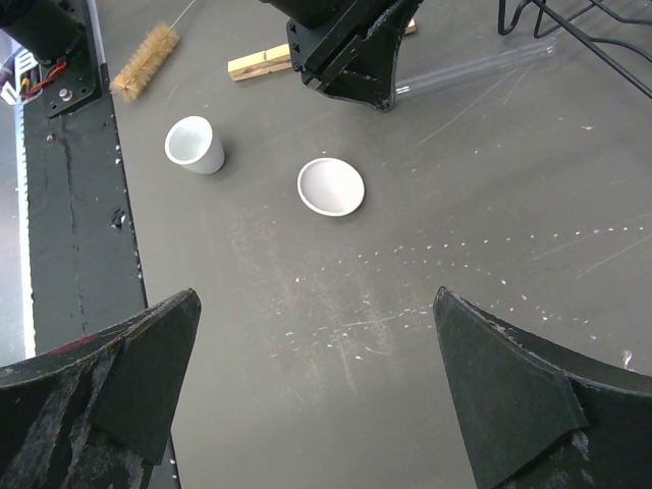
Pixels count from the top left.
How far from the camera would you say the small white round dish at x=329, y=183 is? [cm] Answer: 32cm.
Is the wooden stick at x=272, y=60 less than 70cm from where the fingers end? Answer: Yes.
Looking down the gripper's axis, how far ahead of the tips is the brush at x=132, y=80? [cm] Answer: 32cm.
Determine the left-right offset of the brush from the fingertips. [cm] Answer: 20cm to the left.
